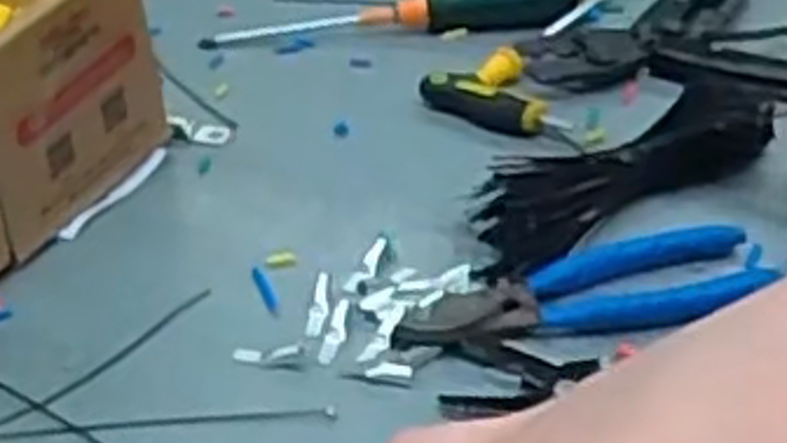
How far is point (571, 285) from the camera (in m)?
0.571
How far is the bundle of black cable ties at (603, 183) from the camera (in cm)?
64.0
